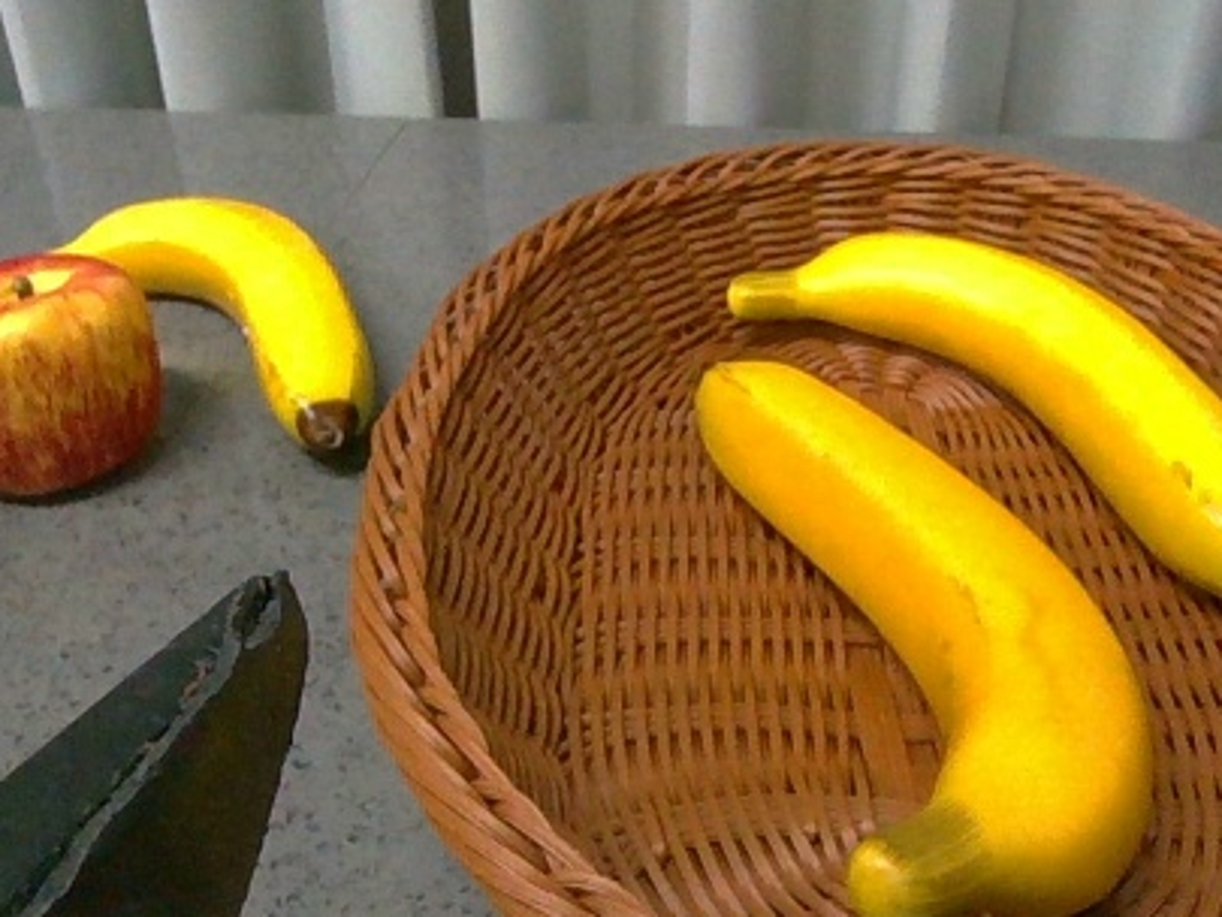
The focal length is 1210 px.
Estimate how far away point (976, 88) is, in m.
0.633
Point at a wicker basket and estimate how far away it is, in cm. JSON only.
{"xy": [638, 713], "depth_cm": 26.9}
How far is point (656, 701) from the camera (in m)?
0.272
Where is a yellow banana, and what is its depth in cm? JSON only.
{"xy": [1154, 435], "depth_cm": 31.2}
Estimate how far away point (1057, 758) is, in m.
0.217
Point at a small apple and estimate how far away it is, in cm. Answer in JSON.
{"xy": [34, 345], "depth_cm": 33.7}
